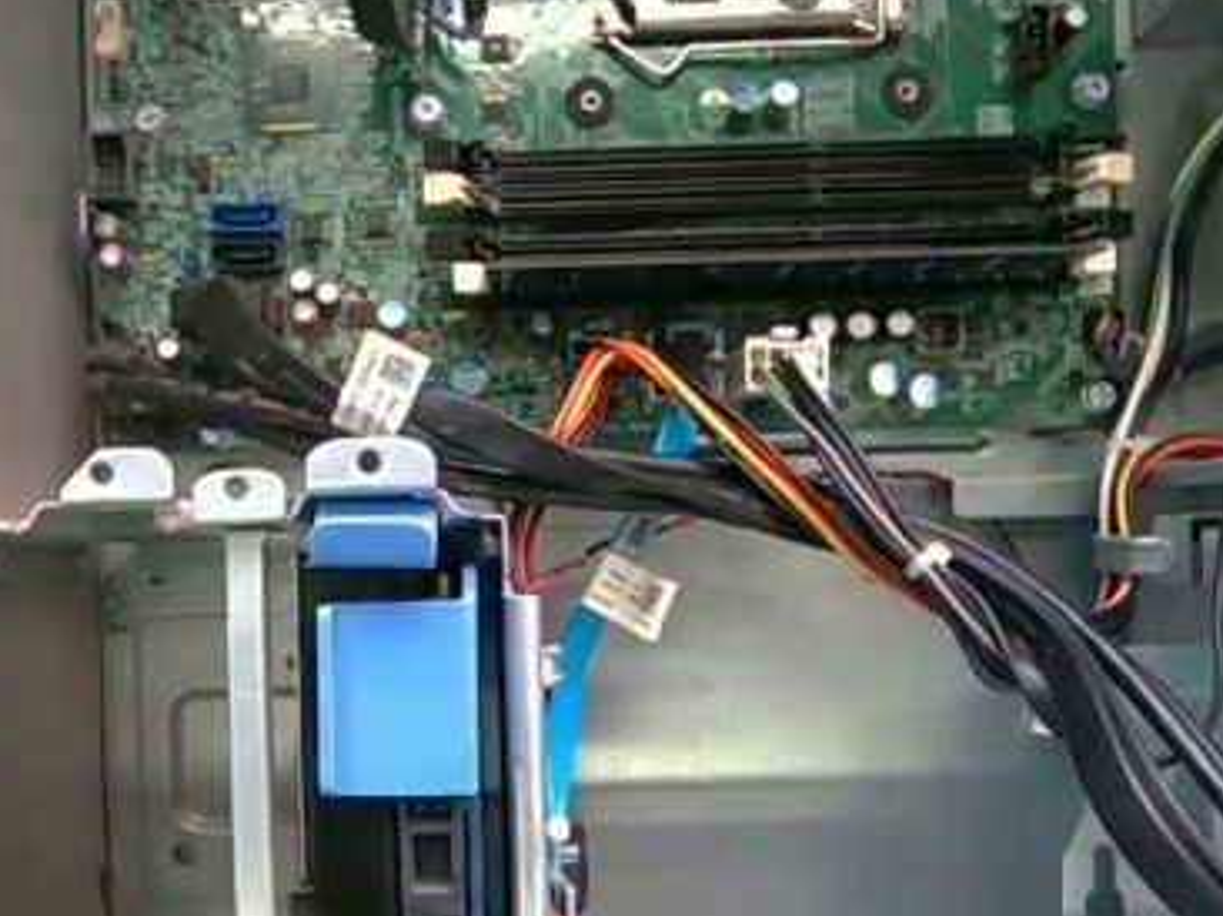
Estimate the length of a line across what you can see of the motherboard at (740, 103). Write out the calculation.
Real span ≈ 24.6 cm
Opposite edges: (88, 103), (1117, 103)
Span in pixels = 1117 - 88 = 1029 px
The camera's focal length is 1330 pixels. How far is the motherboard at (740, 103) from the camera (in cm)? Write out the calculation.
Depth = focal length · real span / span in pixels = 1330 · 24.6 / 1029 = 31.8 cm
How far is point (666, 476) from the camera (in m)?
0.264
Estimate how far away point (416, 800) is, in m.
0.183
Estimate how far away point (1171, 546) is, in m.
0.282
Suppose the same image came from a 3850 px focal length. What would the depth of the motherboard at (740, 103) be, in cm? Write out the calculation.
Depth = focal length · real span / span in pixels = 3850 · 24.6 / 1029 = 92.0 cm
